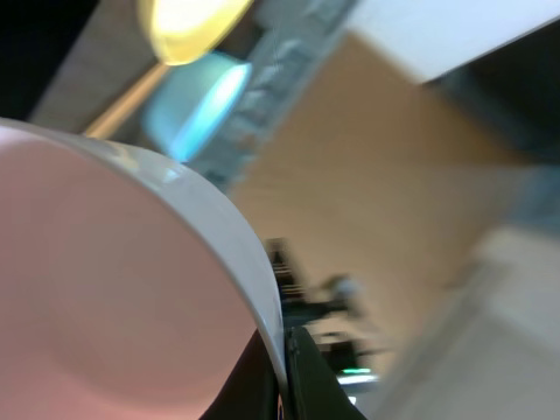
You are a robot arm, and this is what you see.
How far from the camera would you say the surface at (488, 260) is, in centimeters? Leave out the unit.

147.5

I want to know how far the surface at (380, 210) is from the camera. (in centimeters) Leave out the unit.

121.6

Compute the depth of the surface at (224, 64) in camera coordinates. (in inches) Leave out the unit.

13.6

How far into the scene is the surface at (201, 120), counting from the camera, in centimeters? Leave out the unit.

42.7

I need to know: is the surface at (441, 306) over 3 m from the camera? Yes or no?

no

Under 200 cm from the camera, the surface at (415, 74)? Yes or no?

yes

